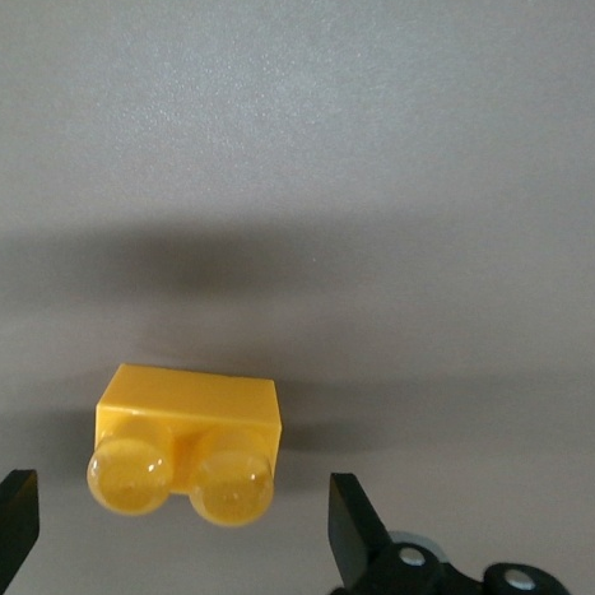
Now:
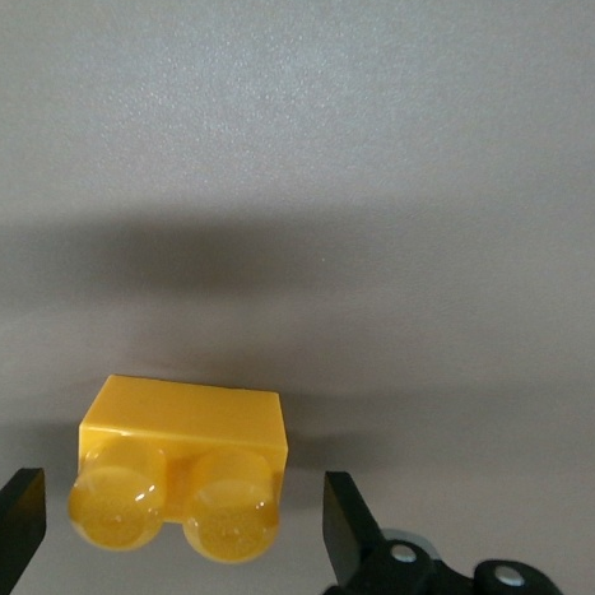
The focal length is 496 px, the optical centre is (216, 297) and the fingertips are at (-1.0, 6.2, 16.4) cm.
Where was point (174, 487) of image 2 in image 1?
[180, 460]
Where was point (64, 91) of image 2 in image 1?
[82, 108]
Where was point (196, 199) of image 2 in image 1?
[200, 205]
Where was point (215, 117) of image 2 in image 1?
[218, 132]
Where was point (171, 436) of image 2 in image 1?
[178, 415]
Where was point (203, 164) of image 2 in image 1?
[206, 174]
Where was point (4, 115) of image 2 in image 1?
[29, 129]
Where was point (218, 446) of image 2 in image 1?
[219, 424]
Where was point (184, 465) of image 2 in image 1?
[188, 441]
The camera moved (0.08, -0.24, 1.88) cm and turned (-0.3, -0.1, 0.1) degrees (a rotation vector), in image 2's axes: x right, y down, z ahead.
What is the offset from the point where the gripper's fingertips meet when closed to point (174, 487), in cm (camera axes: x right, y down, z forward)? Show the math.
In image 1: (180, 460)
Lens distortion: small
With the camera's turn undone = (180, 460) rotated by (0.3, 0.1, -0.1) degrees = (181, 457)
Parallax in y = 457 - 487 = -30 px
Pixels from centre = 457 - 297 = 160 px
Depth = (focal length * move down - pixels from centre * move ahead) / parallax = (496 * (-0.24) - 160 * 1.88) / (-30) = (-119.04 - 300.8) / (-30) = -419.84 / (-30) = 14.0 cm
Right of the camera = (x - centre x) * depth / focal length = (174 - 216) * 14.0 / 496 = -1.2 cm
Down from the camera = (y - centre y) * depth / focal length = (487 - 297) * 14.0 / 496 = 5.4 cm
Offset = (right, down, depth) - fingertips = (-1.2, 5.4, 14.0) - (-1.0, 6.2, 16.4) = (-0.2, -0.8, -2.4) cm
Would closing now pinch that exact spot? maybe
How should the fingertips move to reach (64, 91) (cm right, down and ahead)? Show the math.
In image 1: (82, 108)
Lens distortion: small
With the camera's turn undone = (82, 108) rotated by (0.3, 0.1, -0.1) degrees = (82, 105)
Parallax in x = 82 - 64 = 18 px
Pixels from centre = 82 - 216 = -134 px
Depth = (focal length * move right - pixels from centre * move ahead) / parallax = (496 * 0.08 - (-134) * 1.88) / 18 = (39.68 - (-251.92)) / 18 = 291.6 / 18 = 16.2 cm
Right of the camera = (x - centre x) * depth / focal length = (64 - 216) * 16.2 / 496 = -5.0 cm
Down from the camera = (y - centre y) * depth / focal length = (91 - 297) * 16.2 / 496 = -6.7 cm
Offset = (right, down, depth) - fingertips = (-5.0, -6.7, 16.2) - (-1.0, 6.2, 16.4) = (-4.0, -12.9, -0.2) cm
Would closing now pinch that exact spot? no
